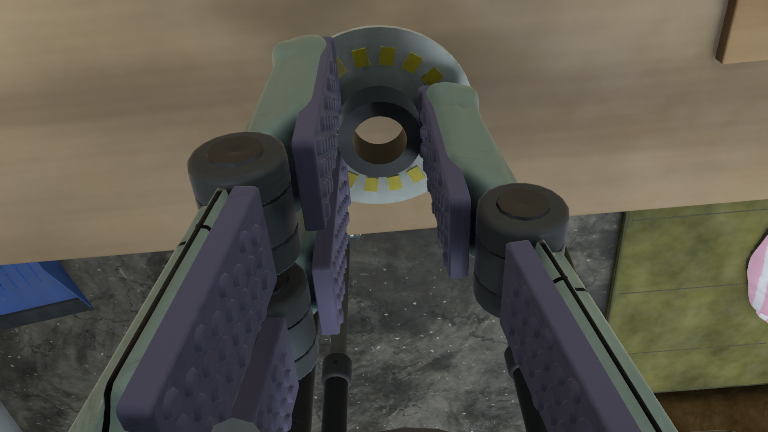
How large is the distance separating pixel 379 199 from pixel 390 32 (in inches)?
1.79

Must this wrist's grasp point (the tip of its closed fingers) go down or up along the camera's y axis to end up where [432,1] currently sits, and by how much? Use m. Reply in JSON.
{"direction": "up", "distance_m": 0.059}

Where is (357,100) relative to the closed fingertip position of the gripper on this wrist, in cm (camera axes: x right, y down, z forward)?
(-0.6, -1.5, 0.9)

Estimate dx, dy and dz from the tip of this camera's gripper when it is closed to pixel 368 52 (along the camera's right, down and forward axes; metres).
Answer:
(-0.003, -0.025, 0.008)

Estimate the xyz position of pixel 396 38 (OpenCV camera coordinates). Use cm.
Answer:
(0.3, -4.0, 13.8)

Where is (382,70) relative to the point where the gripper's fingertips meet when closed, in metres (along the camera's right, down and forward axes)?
(0.000, -0.022, 0.010)

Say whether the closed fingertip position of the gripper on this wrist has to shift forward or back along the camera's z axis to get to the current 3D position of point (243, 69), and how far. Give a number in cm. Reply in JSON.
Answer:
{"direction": "forward", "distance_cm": 8.2}

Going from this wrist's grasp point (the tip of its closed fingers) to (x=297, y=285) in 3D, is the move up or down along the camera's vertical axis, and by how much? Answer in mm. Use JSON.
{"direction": "down", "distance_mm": 24}

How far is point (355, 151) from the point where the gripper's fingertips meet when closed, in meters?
0.014

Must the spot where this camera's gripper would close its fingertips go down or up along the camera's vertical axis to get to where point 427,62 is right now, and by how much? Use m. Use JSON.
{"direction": "up", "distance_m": 0.024}

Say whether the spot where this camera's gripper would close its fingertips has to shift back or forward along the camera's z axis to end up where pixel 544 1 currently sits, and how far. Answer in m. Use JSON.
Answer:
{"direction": "forward", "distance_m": 0.070}

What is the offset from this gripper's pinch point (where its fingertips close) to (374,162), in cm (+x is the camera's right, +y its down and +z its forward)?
(-0.2, -0.1, 1.5)

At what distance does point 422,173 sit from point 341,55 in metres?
0.037

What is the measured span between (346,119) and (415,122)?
16 mm

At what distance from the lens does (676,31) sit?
0.209 meters

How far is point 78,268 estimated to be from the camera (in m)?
1.296

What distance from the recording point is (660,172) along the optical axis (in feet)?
0.796

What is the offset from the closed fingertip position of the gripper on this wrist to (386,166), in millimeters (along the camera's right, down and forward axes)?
(1, 0, 15)

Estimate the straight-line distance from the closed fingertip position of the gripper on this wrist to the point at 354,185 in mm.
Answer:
30

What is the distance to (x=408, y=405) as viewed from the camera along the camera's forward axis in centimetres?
159.0
